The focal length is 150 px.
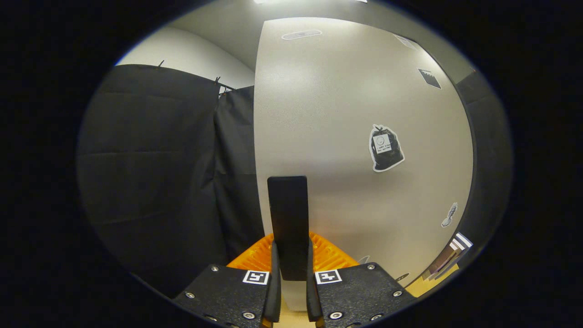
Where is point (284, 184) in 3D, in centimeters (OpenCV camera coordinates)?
(-0.7, 1.6, 11.7)

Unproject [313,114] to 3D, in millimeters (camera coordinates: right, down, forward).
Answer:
(23, -64, 148)

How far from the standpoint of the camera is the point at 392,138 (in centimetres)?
13.8

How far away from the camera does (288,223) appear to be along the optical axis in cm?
11.7

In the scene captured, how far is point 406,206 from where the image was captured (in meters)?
0.14

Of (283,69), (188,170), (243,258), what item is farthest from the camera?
(188,170)

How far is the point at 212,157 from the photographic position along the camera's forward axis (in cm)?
91.7

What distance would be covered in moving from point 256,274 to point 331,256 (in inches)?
2.30

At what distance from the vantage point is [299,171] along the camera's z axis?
152mm

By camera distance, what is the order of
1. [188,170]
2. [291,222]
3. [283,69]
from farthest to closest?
[188,170], [283,69], [291,222]

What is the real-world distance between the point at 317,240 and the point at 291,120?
141 mm

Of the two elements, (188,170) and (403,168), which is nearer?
(403,168)

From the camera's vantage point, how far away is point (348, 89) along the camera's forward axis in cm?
13.9

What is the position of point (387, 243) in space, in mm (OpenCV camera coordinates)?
(134, 123, 149)

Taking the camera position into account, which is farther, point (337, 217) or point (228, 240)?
point (228, 240)

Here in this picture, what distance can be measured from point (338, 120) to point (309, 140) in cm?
4.0

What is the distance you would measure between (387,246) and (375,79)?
0.26 meters

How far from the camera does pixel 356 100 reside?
0.14m

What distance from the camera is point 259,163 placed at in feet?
0.51

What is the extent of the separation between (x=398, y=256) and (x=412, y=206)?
108mm

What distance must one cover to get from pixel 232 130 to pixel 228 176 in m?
0.36

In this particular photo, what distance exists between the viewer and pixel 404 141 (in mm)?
136
